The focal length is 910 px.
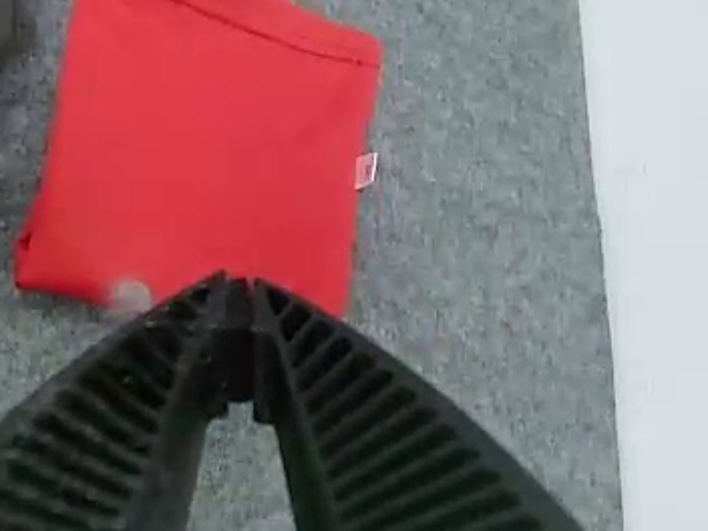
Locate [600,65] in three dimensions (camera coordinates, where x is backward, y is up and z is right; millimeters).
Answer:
(-612, 134, 165)

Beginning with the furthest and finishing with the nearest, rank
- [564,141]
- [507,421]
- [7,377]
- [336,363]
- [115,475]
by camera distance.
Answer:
[564,141] > [507,421] > [7,377] > [336,363] > [115,475]

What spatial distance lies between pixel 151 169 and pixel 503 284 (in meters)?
0.23

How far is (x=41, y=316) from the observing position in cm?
35.4

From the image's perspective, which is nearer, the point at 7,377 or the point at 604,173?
the point at 7,377

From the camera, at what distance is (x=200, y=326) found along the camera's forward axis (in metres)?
0.12

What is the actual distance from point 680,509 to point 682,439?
3.8 cm

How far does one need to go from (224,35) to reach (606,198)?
0.977ft

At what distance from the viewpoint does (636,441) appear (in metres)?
0.56

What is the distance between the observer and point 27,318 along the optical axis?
1.148ft

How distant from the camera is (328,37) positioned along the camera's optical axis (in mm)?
434

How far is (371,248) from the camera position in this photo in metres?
0.47

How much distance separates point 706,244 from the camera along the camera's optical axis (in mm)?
540

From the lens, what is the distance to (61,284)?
34.5 centimetres

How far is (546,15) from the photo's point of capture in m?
0.60

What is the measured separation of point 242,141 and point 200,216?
0.04 meters

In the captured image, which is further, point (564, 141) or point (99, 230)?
point (564, 141)

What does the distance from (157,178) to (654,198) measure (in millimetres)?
330

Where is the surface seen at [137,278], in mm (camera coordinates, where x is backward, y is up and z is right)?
(-362, -5, -86)

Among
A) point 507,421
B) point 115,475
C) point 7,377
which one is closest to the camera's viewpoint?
point 115,475

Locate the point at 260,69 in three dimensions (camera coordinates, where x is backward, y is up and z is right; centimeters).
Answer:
(-41.1, 9.0, -4.3)

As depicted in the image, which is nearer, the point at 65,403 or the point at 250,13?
the point at 65,403
